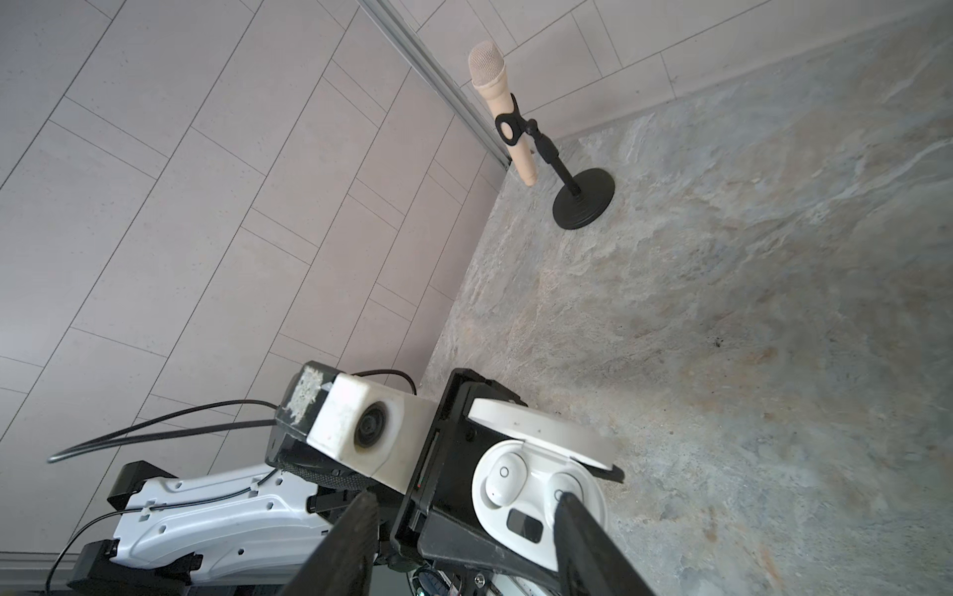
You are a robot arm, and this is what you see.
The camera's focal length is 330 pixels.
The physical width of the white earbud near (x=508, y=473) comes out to 1.5 cm.
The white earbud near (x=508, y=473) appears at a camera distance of 15.0 cm.
